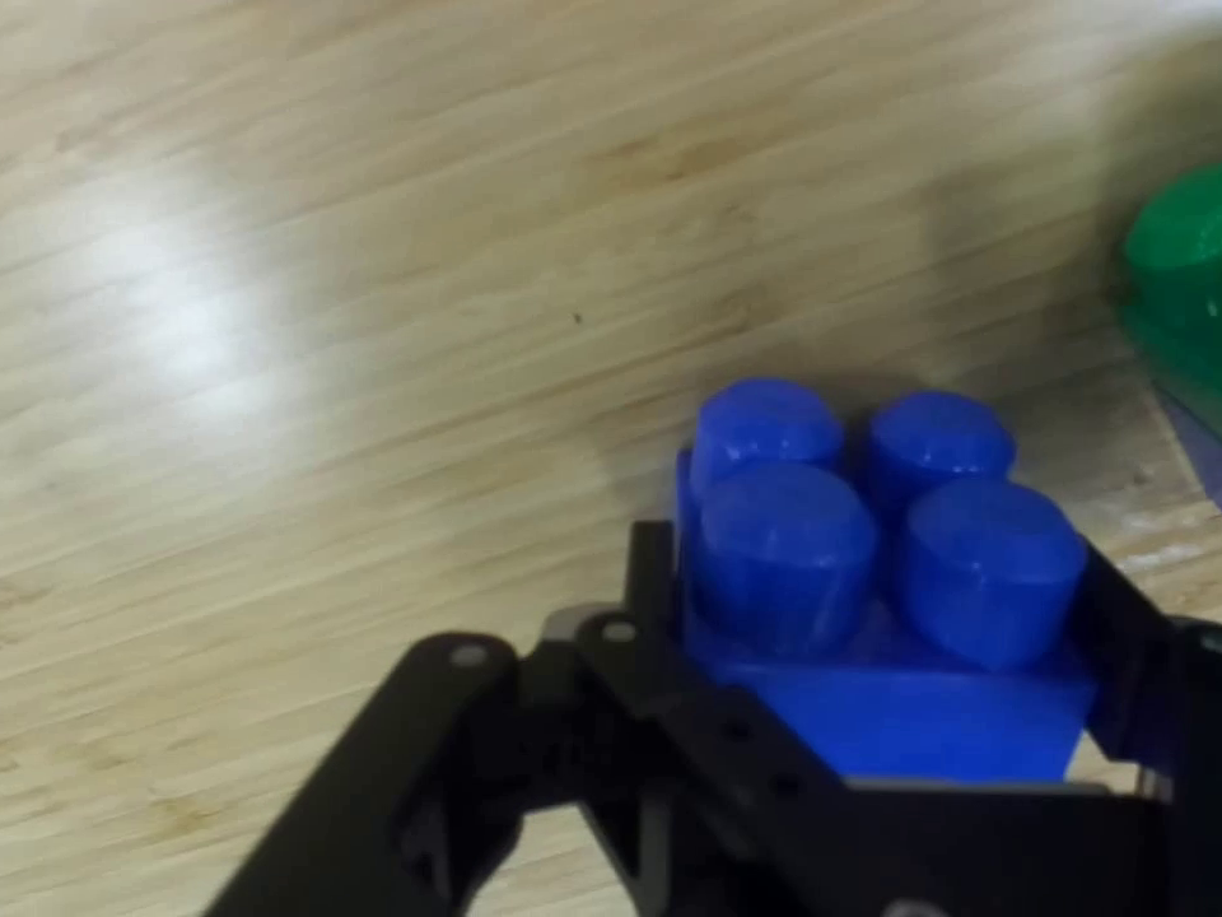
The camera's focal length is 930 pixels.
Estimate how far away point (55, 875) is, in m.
0.24
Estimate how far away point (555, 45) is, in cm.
14.9
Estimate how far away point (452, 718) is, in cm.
10.1
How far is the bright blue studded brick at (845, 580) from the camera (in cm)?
13.6
